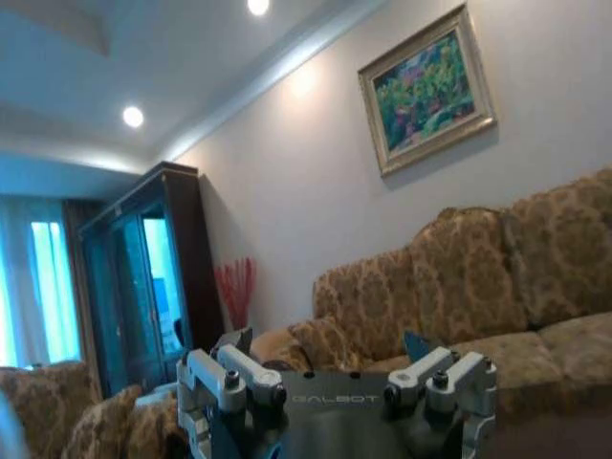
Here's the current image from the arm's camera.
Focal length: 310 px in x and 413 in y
the point at <351, 257> depth beyond the point at <372, 306> = 0.40 m.
deeper of the point at <368, 323> and the point at <162, 113> = The point at <162, 113>.
the point at <535, 124> distance from lens = 1.87 m.
